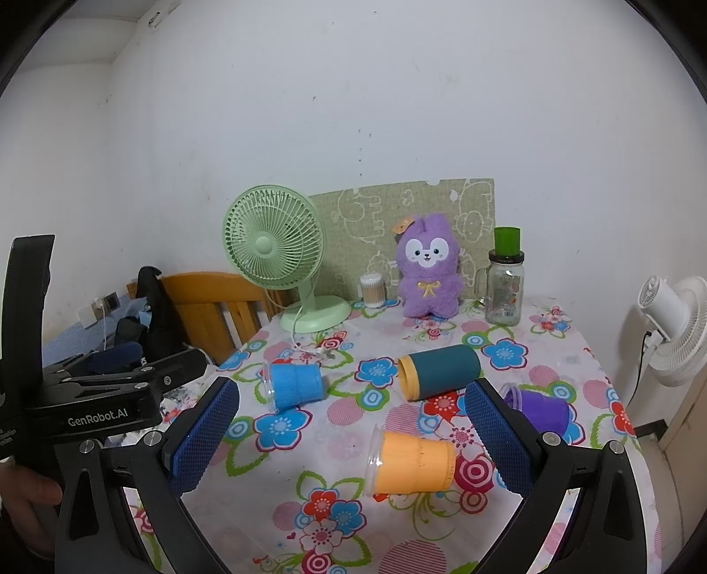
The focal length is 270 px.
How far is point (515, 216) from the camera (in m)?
0.51
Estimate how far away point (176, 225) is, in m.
0.80
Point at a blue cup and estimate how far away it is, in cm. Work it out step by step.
Position in the image: (290, 385)
Edges: (287, 363), (299, 405)
Span in pixels = √((299 − 287)² + (405 − 363)²) = 44 px
Real span ≈ 6.2 cm
Depth = focal length × real span / span in pixels = 270 × 6.2 / 44 = 38.0 cm
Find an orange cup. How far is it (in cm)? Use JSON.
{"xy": [403, 463], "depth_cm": 20.4}
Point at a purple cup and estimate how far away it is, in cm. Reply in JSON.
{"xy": [548, 413], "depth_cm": 21.1}
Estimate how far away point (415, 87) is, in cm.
45.7
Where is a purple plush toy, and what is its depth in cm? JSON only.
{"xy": [431, 288], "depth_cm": 53.7}
